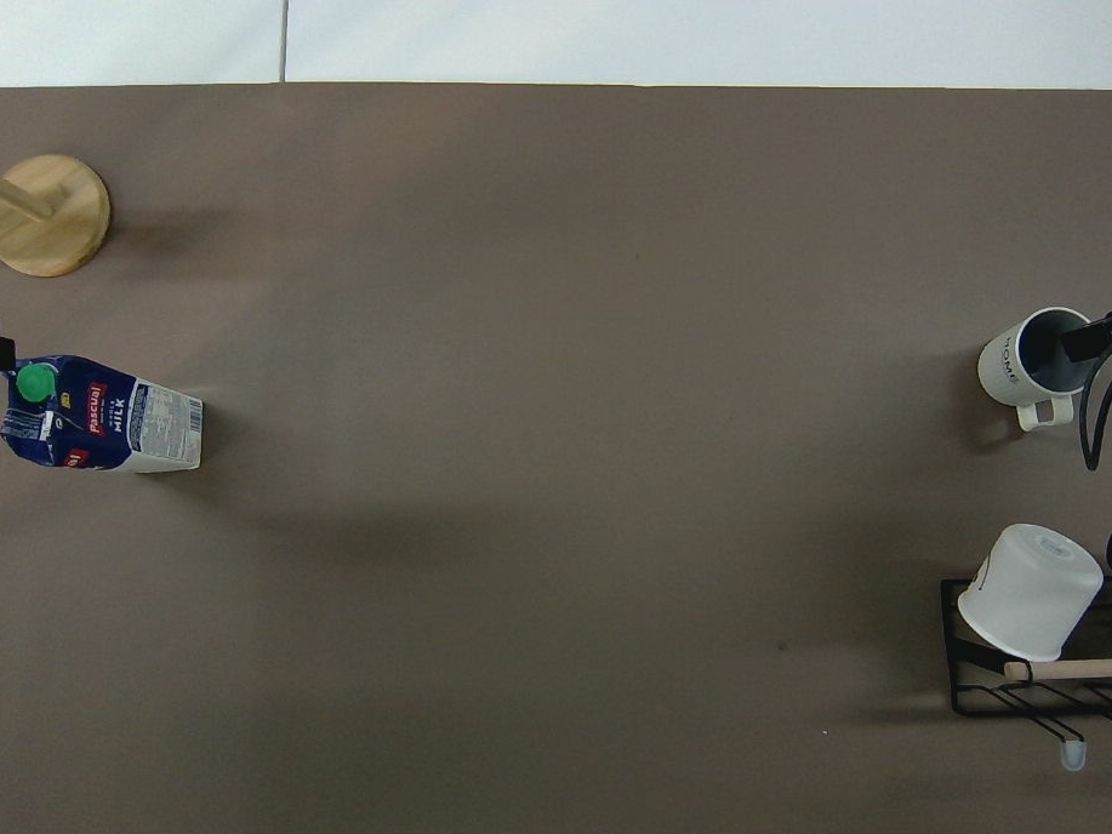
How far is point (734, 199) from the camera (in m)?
0.882
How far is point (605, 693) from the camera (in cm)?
83.0
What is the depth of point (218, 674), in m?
0.818
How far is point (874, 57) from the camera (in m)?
0.907
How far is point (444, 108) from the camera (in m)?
0.890
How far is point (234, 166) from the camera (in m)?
0.887
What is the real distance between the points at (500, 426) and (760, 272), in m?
0.317
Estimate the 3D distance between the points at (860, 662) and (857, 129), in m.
0.559
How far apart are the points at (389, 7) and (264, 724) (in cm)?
76.8
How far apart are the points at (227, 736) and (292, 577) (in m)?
0.163
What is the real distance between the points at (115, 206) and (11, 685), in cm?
50.1
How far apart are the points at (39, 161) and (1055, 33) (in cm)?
110.2
